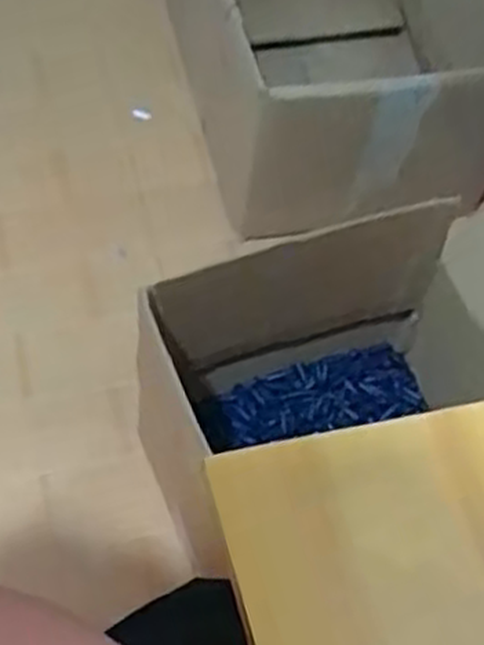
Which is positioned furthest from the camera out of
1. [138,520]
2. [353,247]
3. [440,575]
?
[138,520]

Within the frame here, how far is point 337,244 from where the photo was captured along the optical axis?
2.436 feet

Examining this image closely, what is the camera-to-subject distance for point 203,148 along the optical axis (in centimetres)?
105.7

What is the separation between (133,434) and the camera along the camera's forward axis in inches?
34.86

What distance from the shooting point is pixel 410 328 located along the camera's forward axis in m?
0.901

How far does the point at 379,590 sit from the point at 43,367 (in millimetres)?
636

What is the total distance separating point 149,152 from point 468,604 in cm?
82.6

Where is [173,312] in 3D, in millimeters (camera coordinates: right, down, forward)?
(-55, -7, 740)

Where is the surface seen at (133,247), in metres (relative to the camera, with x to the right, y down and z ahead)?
(-0.119, -0.079, 1.011)

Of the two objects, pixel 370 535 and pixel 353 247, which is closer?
pixel 370 535

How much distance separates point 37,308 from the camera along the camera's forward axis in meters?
0.959

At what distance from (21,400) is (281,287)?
0.306 m

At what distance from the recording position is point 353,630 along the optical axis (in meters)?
0.328

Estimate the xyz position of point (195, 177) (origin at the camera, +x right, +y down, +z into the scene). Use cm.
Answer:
(-5.2, -15.5, 103.1)

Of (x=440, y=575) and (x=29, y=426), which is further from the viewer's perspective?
(x=29, y=426)

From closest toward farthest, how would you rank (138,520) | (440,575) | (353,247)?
(440,575)
(353,247)
(138,520)

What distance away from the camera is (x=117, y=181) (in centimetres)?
105.2

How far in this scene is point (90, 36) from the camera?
1162mm

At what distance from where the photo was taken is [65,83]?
113.2 centimetres

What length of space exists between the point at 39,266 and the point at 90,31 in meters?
0.341

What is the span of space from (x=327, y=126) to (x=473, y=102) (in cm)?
14.1

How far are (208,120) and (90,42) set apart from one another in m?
0.205

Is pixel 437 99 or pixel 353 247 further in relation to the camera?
pixel 437 99
